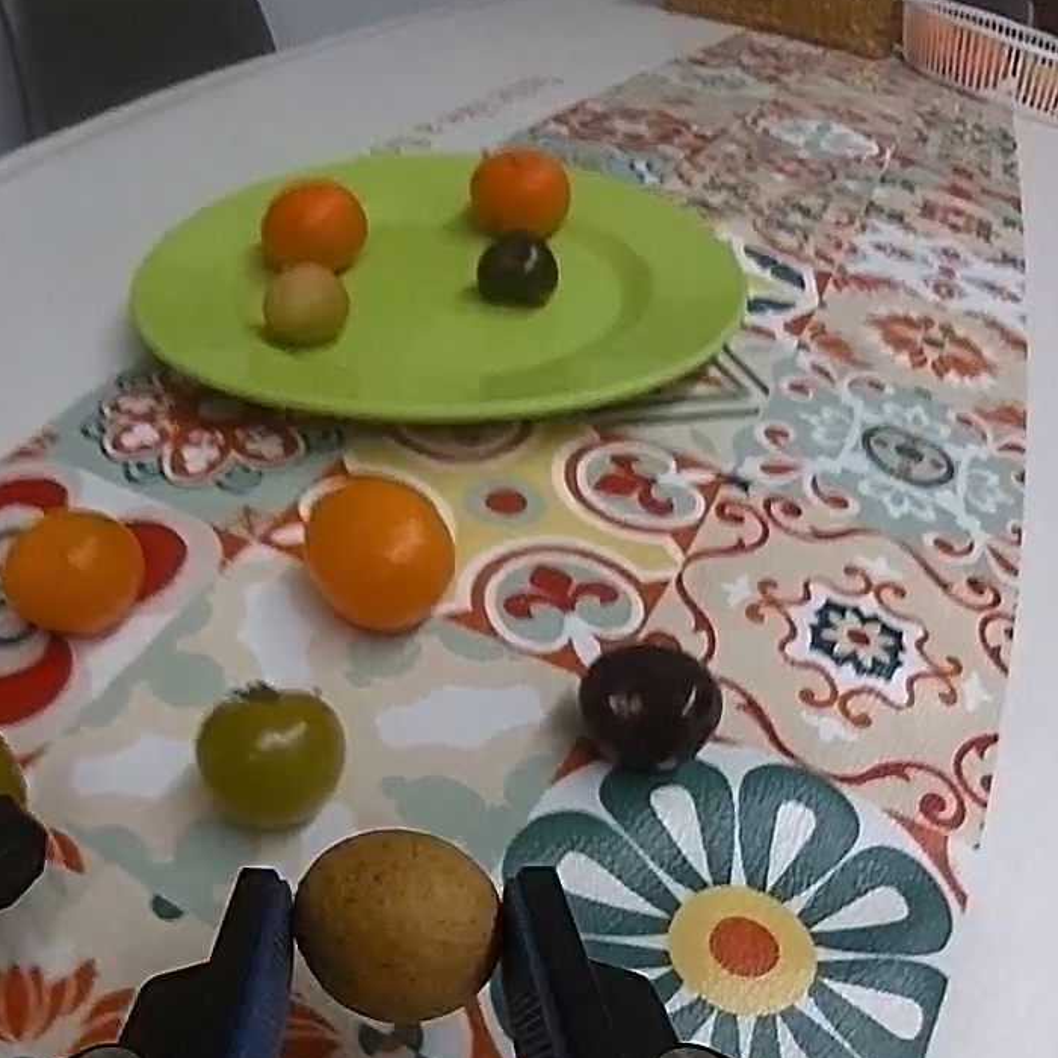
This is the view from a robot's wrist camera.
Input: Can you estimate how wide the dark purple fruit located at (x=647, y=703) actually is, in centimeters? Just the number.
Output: 2.7
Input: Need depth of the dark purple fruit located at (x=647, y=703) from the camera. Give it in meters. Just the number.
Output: 0.176
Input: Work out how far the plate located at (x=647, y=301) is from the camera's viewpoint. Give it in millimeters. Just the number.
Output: 301
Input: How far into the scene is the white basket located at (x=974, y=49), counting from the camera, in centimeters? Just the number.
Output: 63.2
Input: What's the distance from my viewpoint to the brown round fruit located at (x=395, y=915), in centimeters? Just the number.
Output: 11.0
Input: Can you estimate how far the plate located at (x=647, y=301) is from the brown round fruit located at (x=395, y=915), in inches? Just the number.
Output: 10.2
